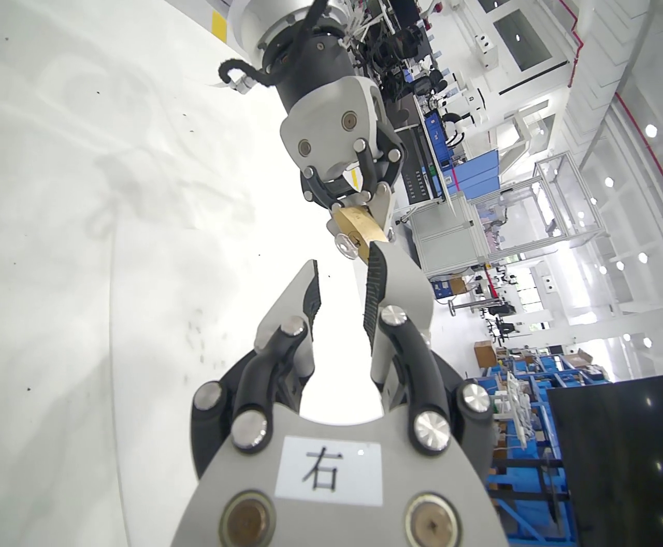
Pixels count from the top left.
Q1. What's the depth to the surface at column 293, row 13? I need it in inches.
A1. 5.9 inches

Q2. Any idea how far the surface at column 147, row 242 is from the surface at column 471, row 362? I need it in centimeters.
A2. 525.1 centimeters

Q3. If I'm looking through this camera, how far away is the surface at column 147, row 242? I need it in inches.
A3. 9.6 inches

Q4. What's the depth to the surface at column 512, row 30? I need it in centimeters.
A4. 465.0 centimeters

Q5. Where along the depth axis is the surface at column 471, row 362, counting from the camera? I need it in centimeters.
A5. 438.0 centimeters

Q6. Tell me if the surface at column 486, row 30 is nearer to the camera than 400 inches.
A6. yep

